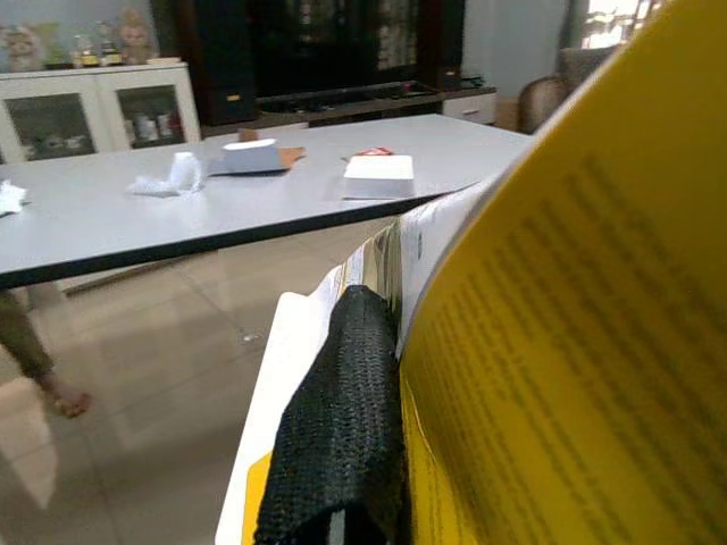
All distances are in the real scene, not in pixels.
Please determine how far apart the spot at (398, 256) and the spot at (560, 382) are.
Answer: ~0.047 metres.
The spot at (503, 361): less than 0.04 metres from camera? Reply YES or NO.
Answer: NO.
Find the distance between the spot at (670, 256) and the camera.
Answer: ~0.049 metres.
